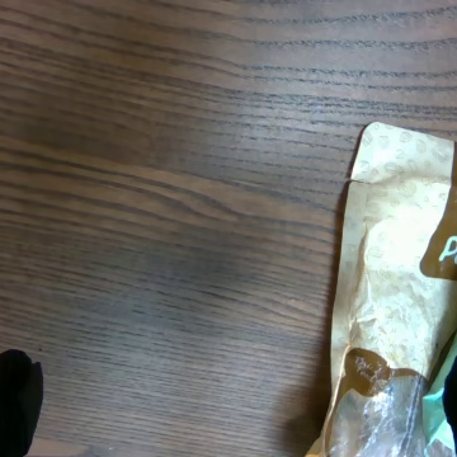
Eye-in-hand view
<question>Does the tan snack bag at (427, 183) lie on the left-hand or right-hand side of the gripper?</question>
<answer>I'd say right.</answer>
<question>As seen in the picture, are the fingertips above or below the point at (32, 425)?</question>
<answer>In the picture, the fingertips are above the point at (32, 425).</answer>
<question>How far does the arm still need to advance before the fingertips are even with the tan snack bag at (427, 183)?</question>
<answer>I'd say 107 mm.</answer>
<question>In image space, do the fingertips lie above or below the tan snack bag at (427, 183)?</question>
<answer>The fingertips appear below the tan snack bag at (427, 183) in the picture.</answer>
